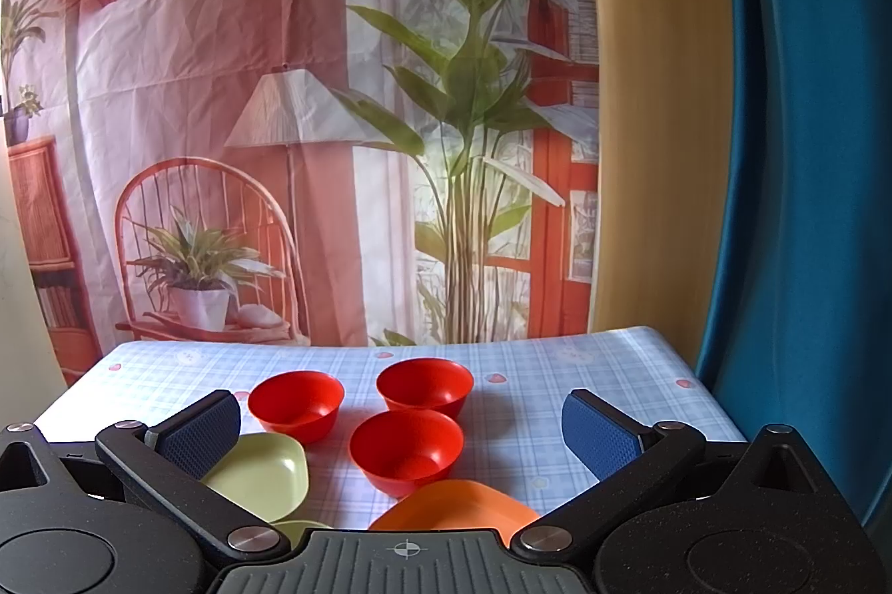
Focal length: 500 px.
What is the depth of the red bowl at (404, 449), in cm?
52.8
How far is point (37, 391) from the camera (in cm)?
113.7
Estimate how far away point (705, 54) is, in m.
0.671
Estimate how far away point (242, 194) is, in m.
0.840
